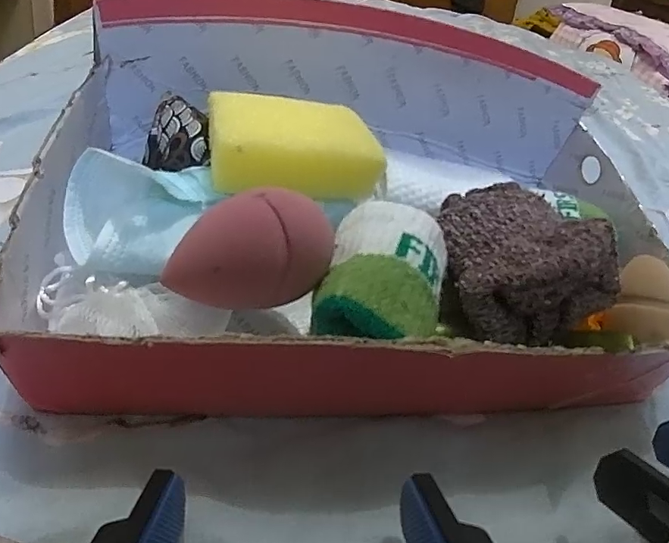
In this image, is the spot at (204,268) over 0.33 metres away from the camera?
(a) No
(b) Yes
Answer: (a)
Check whether the distance from the camera to the red cardboard box at (233,375) is below 0.2 metres.
(a) Yes
(b) No
Answer: (a)
What's the depth of the spot at (587,181) in this frame?
(a) 0.25 metres
(b) 0.16 metres
Answer: (a)
What's the z-distance of the spot at (637,283) from the camera?
(a) 0.24 metres
(b) 0.12 metres
(c) 0.17 metres
Answer: (c)
Tell me the distance from the camera to the spot at (420,226).
(a) 0.05 metres
(b) 0.09 metres
(c) 0.03 metres
(d) 0.15 metres
Answer: (d)
The spot at (592,307) vs the spot at (517,124), which is nearer the lens?
(a) the spot at (517,124)
(b) the spot at (592,307)
Answer: (b)
Distance of the spot at (278,346) from the lens?
(a) 0.07 metres
(b) 0.11 metres
Answer: (b)
Give me the direct distance from the spot at (592,307) to the spot at (517,124).
(a) 0.10 metres
(b) 0.15 metres
Answer: (b)
